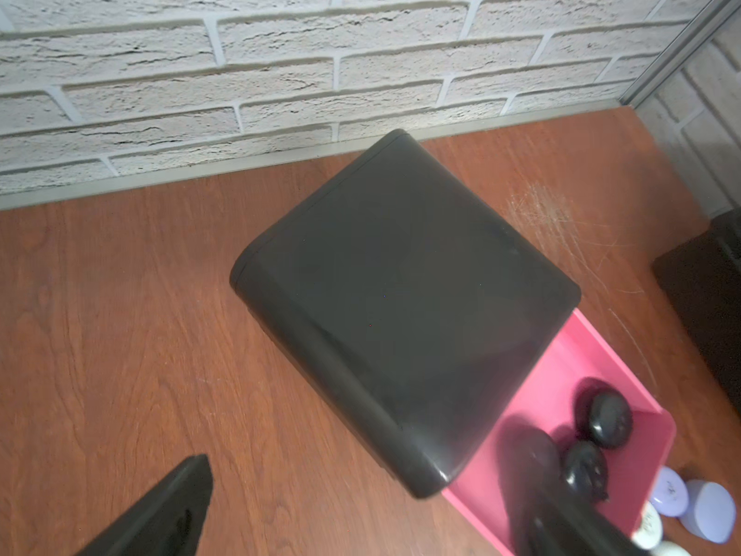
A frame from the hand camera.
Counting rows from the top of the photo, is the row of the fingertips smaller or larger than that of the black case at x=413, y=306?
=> larger
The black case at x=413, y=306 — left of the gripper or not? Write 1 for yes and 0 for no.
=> 0
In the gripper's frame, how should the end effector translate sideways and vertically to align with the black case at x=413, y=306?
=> 3.7 cm to the right / 2.2 cm down
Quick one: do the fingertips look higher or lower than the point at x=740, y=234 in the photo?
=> lower
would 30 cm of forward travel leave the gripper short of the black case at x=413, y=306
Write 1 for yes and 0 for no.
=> 0
